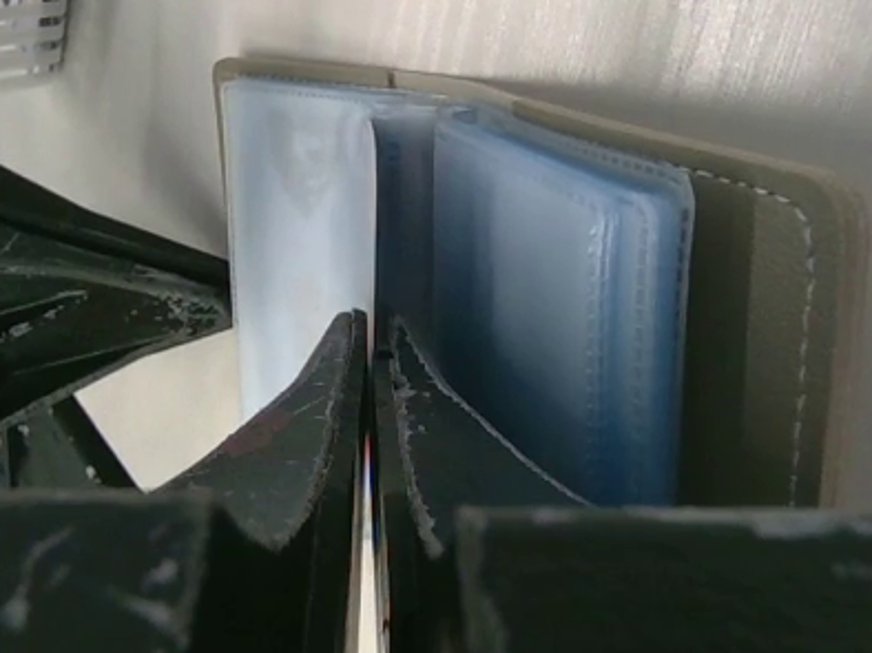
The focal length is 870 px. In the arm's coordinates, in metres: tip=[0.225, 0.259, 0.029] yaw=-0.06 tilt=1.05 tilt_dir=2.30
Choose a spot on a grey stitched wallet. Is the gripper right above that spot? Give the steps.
Grey stitched wallet: at (782, 231)
Spot straight below the gripper: (456, 306)
Offset right in the image ≈ 0.061 m
Offset up in the image ≈ 0.028 m
Image right, in the arm's axes = (cos(yaw), sin(yaw)) = (cos(-0.06), sin(-0.06)) = (0.998, -0.060)
Image up, in the arm's axes = (-sin(yaw), cos(yaw)) = (0.060, 0.998)
Move = offset right × image right + offset up × image up = 0.061 × (0.998, -0.060) + 0.028 × (0.060, 0.998) = (0.063, 0.024) m
Target = tip + move = (0.225, 0.259) + (0.063, 0.024) = (0.288, 0.283) m
Distance to move = √(0.063² + 0.024²) = 0.067 m
Lined up (within 0.02 m)? 0.067 ≥ 0.02, so no
